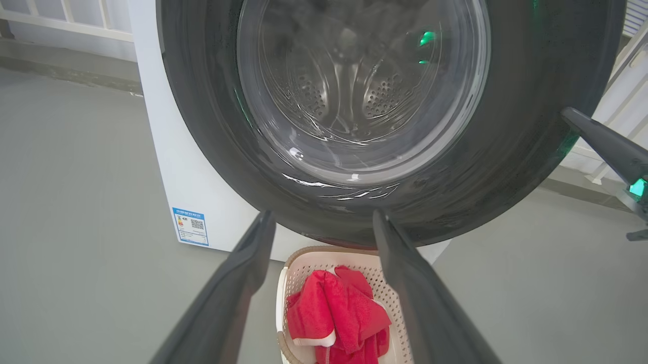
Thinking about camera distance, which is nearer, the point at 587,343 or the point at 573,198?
the point at 587,343

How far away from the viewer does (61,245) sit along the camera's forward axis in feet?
1.682

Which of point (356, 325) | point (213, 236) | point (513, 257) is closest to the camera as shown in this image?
point (356, 325)

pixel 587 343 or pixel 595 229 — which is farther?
pixel 595 229

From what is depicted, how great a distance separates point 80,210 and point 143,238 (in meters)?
0.189

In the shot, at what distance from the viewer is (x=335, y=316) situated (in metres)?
0.401

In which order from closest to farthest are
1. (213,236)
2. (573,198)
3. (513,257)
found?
(213,236)
(513,257)
(573,198)

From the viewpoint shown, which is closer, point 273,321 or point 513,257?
point 273,321

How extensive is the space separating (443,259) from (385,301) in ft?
0.938

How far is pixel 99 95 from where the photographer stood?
1.016m

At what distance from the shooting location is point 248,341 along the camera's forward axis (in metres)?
0.450

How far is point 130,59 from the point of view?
3.585 ft

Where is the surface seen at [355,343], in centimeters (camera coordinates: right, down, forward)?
(5.1, 27.0, 38.9)

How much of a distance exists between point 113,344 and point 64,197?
0.445 metres

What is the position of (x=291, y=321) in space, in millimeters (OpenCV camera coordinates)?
(-55, 256, 423)

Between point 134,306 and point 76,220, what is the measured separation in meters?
0.297

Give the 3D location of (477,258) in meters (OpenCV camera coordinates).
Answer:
(0.486, 0.265, 0.764)

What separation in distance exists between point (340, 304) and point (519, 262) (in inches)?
28.81

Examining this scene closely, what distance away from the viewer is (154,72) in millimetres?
353

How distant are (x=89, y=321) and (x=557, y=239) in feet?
4.744

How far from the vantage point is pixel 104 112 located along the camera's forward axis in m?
0.941

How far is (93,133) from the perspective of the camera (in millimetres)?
836

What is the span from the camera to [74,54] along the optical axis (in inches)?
42.82
